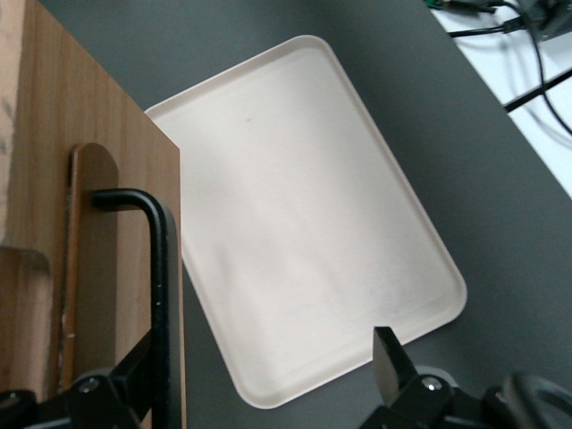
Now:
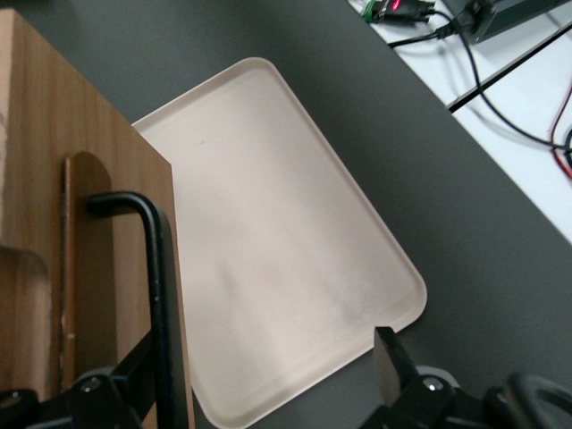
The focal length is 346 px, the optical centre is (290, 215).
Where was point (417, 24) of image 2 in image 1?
[482, 15]
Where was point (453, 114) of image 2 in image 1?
[509, 114]
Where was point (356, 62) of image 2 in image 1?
[414, 49]
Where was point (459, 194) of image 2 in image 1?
[509, 197]
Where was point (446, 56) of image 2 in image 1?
[508, 52]
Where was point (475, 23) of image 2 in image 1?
[546, 19]
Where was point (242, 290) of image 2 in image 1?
[280, 273]
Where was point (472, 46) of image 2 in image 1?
[540, 43]
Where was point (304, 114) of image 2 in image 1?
[356, 100]
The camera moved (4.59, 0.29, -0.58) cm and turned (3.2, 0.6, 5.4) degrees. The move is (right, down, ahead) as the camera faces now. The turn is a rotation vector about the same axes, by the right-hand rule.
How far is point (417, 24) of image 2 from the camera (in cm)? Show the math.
Match in image 1: (482, 15)
Lens distortion: small
Without the rotation = (482, 15) rotated by (-3.2, -0.6, -5.4) degrees = (453, 25)
Disparity in x = 453 - 417 = 36 px
Pixels from centre = 453 - 290 = 163 px
Depth = (focal length * move right - pixels from centre * move ahead) / disparity = (346 * 4.59 - 163 * (-0.58)) / 36 = (1588.14 - (-94.54)) / 36 = 1682.68 / 36 = 46.7 cm
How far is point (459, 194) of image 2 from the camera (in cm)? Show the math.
Match in image 1: (509, 197)
Lens distortion: small
Without the rotation = (509, 197) rotated by (-3.2, -0.6, -5.4) degrees = (502, 196)
Disparity in x = 502 - 459 = 43 px
Pixels from centre = 502 - 290 = 212 px
Depth = (focal length * move right - pixels from centre * move ahead) / disparity = (346 * 4.59 - 212 * (-0.58)) / 43 = (1588.14 - (-122.96)) / 43 = 1711.1 / 43 = 39.8 cm
